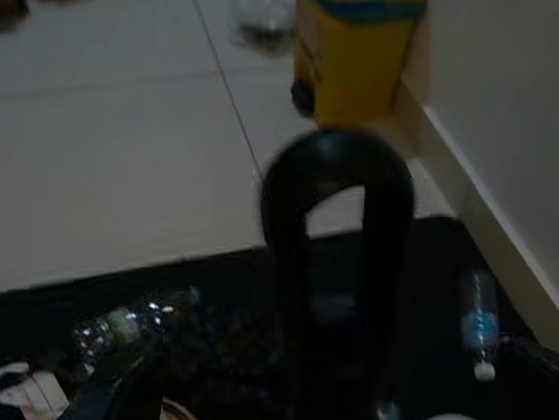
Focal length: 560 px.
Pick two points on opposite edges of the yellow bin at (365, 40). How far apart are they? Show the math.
Physical span ≈ 23.0 cm
Endpoints: (296, 39), (407, 41)
Span in pixels = sqrt((407 - 296)^2 + (41 - 39)^2) = 111 px
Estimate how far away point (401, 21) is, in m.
1.045
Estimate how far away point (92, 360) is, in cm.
79.6
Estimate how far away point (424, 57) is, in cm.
108.4
